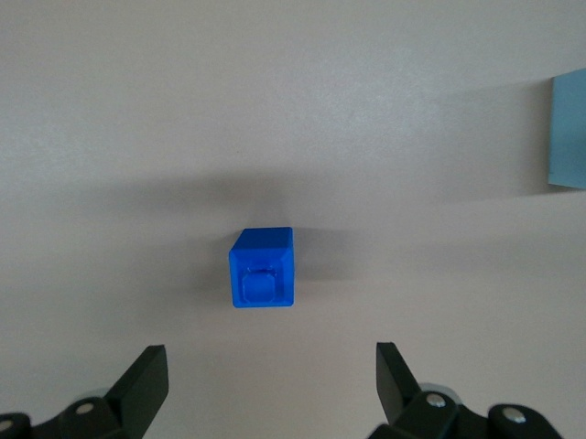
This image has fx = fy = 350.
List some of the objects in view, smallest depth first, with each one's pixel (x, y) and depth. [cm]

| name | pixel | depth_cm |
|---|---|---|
| blue plastic cube | [262, 260] | 25.4 |
| light blue box | [568, 125] | 28.0 |

